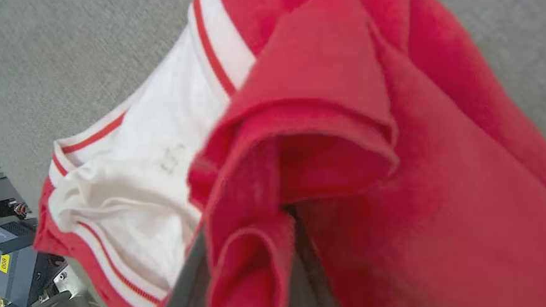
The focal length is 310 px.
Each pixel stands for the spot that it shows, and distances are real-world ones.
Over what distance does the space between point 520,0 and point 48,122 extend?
195 millimetres

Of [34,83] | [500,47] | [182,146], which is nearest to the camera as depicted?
[500,47]

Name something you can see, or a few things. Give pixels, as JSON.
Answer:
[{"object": "garment", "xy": [441, 218]}]

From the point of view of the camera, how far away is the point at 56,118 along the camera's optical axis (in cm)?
14.3

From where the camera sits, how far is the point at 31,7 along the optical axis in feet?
0.46

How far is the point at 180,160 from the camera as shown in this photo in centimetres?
11.8

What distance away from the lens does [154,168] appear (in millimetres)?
120

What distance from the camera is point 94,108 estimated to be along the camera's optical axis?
0.442 feet

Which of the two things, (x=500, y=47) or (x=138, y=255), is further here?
(x=138, y=255)

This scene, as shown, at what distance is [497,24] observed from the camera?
0.09 metres

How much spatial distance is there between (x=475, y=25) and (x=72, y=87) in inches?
6.32

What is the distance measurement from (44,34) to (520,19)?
0.618 feet

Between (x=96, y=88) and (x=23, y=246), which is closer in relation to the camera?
(x=96, y=88)

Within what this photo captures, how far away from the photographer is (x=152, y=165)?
0.393 ft

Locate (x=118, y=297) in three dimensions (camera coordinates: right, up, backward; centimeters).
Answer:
(-6.9, -6.5, -12.9)

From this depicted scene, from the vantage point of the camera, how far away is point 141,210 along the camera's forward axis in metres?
0.12

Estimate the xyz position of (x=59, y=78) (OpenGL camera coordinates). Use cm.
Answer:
(-10.3, 3.6, -13.9)

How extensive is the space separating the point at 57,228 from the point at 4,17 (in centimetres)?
11.4
